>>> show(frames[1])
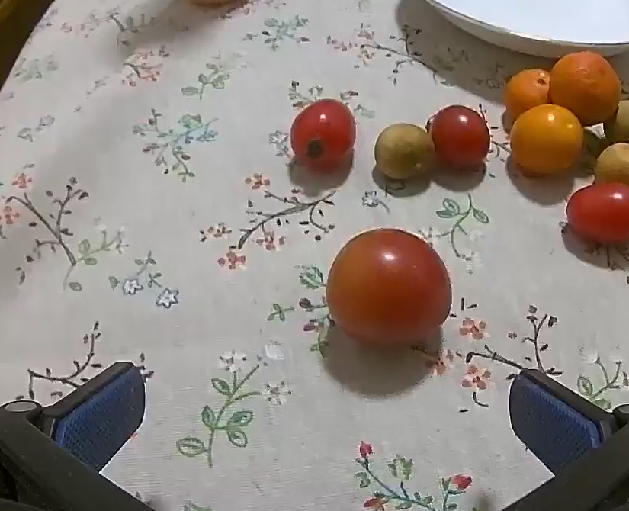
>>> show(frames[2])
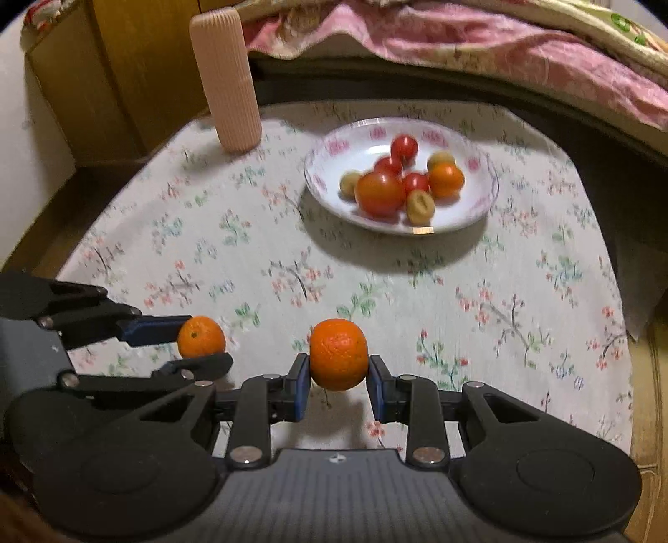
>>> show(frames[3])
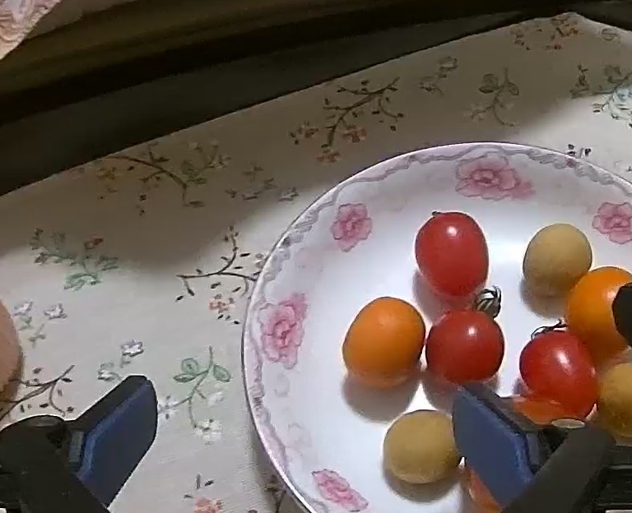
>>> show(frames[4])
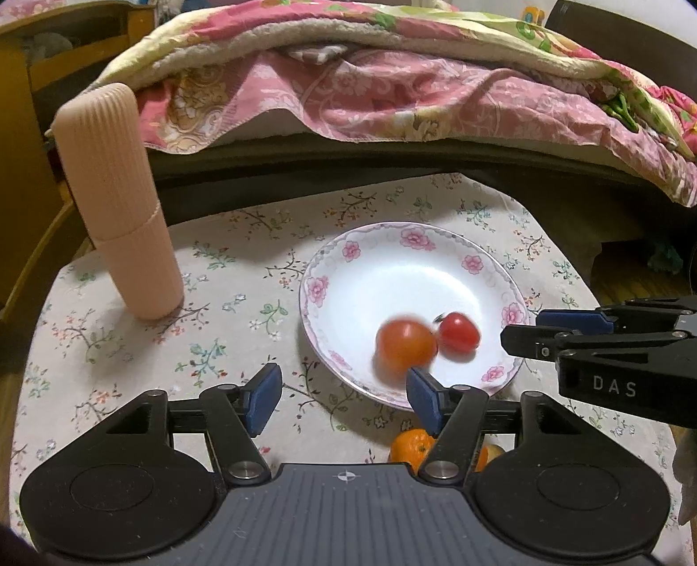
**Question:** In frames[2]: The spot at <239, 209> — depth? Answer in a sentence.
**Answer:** From the look of it, the spot at <239, 209> is 11.9 inches from the camera.

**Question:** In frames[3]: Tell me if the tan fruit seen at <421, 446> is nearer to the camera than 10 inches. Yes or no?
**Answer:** yes

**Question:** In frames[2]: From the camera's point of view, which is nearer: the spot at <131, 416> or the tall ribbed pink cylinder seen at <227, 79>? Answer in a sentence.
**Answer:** Of the spot at <131, 416> and the tall ribbed pink cylinder seen at <227, 79>, the camera is closer to the spot at <131, 416>.

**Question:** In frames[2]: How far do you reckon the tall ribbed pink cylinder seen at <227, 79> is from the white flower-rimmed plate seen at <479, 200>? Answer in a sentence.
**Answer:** The segment joining the tall ribbed pink cylinder seen at <227, 79> and the white flower-rimmed plate seen at <479, 200> has a length of 11.7 inches.

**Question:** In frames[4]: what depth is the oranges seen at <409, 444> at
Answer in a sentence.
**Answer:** The oranges seen at <409, 444> sit 7.2 inches from the camera.

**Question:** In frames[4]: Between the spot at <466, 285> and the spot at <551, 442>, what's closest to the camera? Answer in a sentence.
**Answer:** From the camera's viewpoint, the closer of the spot at <466, 285> and the spot at <551, 442> is the spot at <551, 442>.

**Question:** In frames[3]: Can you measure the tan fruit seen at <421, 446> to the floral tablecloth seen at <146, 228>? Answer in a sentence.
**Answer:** Going straight from the tan fruit seen at <421, 446> to the floral tablecloth seen at <146, 228> covers 6.9 inches.

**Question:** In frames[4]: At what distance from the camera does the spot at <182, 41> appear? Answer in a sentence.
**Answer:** The depth of the spot at <182, 41> is 8.9 inches.

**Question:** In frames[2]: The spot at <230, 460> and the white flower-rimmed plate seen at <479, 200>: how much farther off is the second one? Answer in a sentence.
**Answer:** How much farther the white flower-rimmed plate seen at <479, 200> is than the spot at <230, 460> from the camera: 7.8 inches.

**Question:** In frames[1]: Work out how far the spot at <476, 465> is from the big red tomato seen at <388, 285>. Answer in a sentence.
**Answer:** The spot at <476, 465> and the big red tomato seen at <388, 285> sit about 2.7 inches from each other.

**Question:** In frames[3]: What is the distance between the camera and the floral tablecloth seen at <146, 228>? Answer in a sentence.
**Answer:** In camera coordinates, the floral tablecloth seen at <146, 228> has a depth of 11.7 inches.

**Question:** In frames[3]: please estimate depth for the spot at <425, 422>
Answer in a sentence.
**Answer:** The spot at <425, 422> lies at roughly 7.6 inches from the camera.

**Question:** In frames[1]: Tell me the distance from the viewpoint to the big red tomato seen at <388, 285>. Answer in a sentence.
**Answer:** The range from the camera to the big red tomato seen at <388, 285> is 7.3 inches.

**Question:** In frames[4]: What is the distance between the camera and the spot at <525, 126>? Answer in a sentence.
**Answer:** The depth at the spot at <525, 126> is 13.9 inches.

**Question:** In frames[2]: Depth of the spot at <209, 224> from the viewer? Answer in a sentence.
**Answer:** Along the camera's viewing axis, the spot at <209, 224> is 11.6 inches out.

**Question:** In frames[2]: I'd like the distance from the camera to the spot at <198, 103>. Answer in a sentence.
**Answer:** In camera coordinates, the spot at <198, 103> has a depth of 29.5 inches.

